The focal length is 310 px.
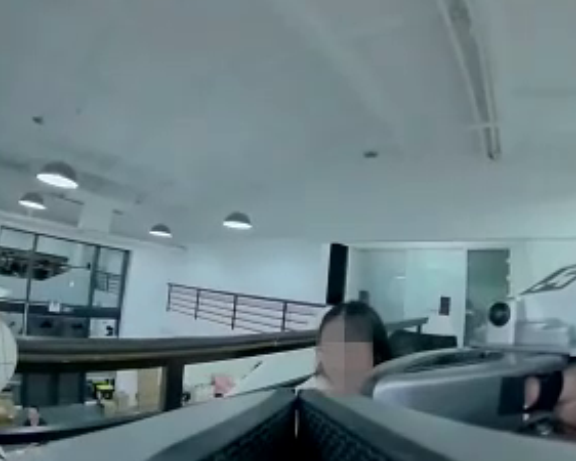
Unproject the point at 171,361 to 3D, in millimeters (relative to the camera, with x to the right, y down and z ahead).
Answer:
(-357, 395, 865)

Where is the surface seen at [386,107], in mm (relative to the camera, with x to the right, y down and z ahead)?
(1282, -1633, 3827)

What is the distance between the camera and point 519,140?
3.69m

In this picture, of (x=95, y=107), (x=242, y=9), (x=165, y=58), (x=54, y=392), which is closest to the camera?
(x=242, y=9)

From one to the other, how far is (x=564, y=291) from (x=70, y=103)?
5.54 metres

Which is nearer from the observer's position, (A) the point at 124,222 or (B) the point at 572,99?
(B) the point at 572,99

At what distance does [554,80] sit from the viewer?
8.144 ft

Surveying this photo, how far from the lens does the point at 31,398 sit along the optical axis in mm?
5942

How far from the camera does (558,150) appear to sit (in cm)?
360.9

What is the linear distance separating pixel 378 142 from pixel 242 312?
452.1cm

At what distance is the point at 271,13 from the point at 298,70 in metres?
0.83

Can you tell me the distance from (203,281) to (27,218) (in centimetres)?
429.5

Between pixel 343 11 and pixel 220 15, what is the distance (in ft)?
3.81

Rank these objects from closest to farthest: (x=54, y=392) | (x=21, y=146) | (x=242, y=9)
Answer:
(x=242, y=9) < (x=21, y=146) < (x=54, y=392)

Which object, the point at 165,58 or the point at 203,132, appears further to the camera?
the point at 203,132

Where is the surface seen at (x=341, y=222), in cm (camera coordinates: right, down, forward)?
(98.9, -15.7, 569.6)

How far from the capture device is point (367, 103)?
149.56 inches

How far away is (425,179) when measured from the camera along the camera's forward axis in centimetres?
510.0

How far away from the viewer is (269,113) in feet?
14.08

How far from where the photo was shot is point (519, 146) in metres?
3.81

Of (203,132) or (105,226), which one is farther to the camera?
(105,226)

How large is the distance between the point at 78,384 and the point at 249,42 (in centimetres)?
909.5

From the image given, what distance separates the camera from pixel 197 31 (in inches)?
112.50
